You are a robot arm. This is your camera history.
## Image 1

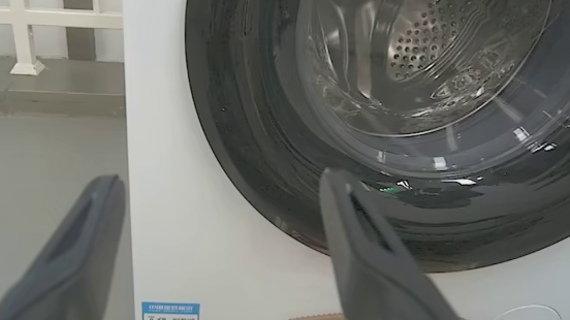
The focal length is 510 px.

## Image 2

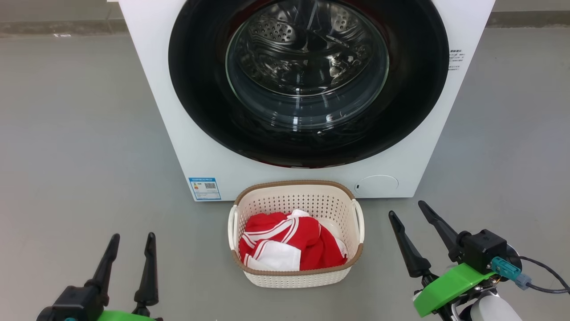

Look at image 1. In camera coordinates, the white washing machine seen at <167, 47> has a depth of 0.41 metres.
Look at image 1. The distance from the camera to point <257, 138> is 0.45 metres.
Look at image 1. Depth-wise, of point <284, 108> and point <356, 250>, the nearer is point <356, 250>.
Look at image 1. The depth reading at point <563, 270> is 0.62 metres.
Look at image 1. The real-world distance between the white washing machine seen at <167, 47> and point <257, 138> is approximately 0.11 metres.
